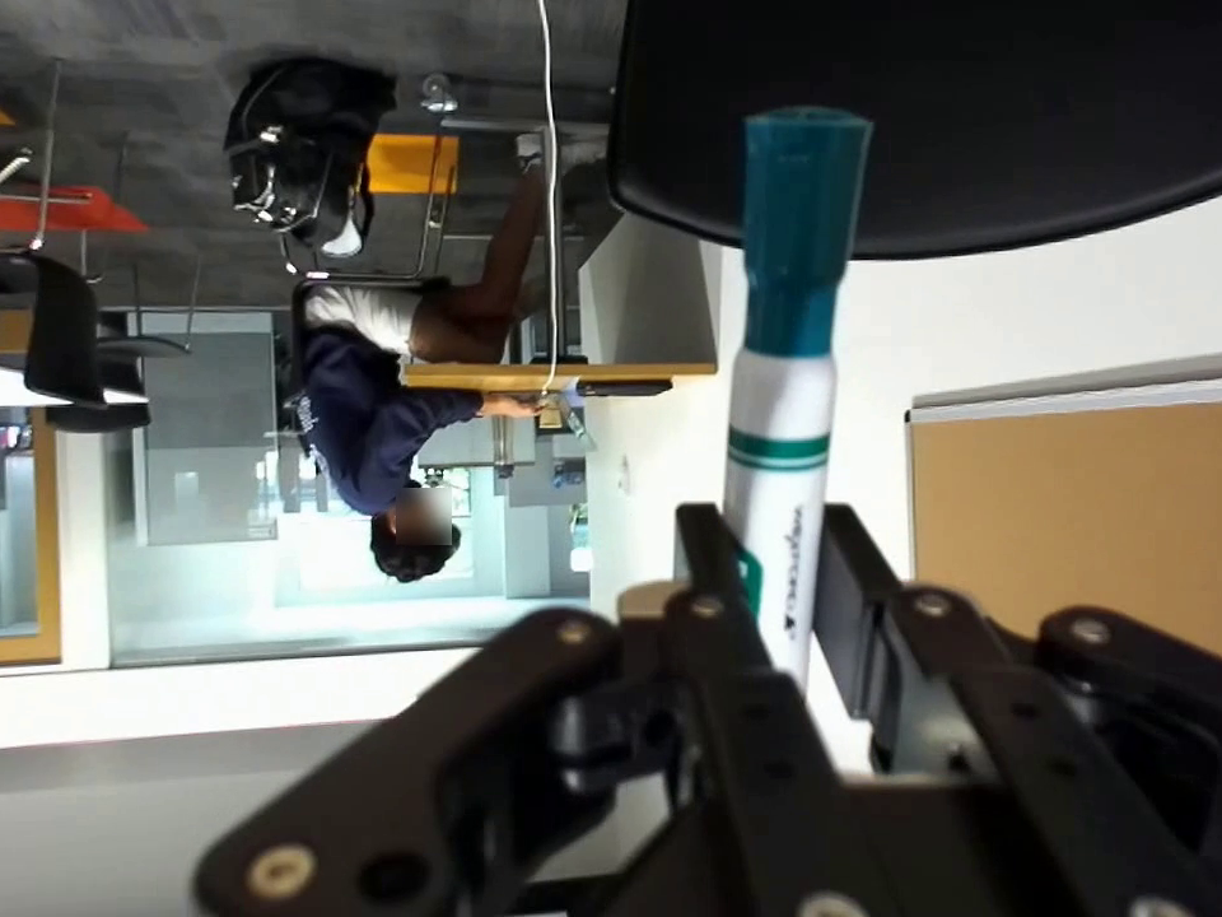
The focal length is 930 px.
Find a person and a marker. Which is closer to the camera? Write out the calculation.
Person: pixel (357, 419), depth ≈ 261.4 cm
Marker: pixel (780, 419), depth ≈ 14.7 cm
Depths: 14.7 < 261.4
Closer: marker
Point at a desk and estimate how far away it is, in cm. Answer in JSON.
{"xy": [586, 371], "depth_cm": 226.4}
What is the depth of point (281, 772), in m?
3.651
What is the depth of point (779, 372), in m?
0.145
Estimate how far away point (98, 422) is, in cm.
382.0
